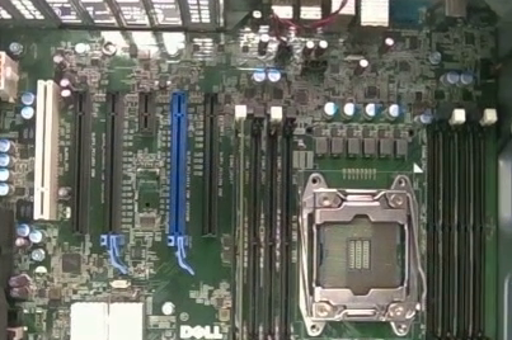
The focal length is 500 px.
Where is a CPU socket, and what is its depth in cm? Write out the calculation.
Position in the image: (361, 275)
Endpoints: (362, 189), (362, 321)
Apparent size = 321 - 189 = 132 px
Real size: about 8.4 cm
Distance from the camera = focal length * real size / apparent size = 500 * 8.4 / 132 = 31.8 cm
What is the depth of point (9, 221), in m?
0.309
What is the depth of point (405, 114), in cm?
32.7
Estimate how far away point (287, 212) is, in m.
0.322
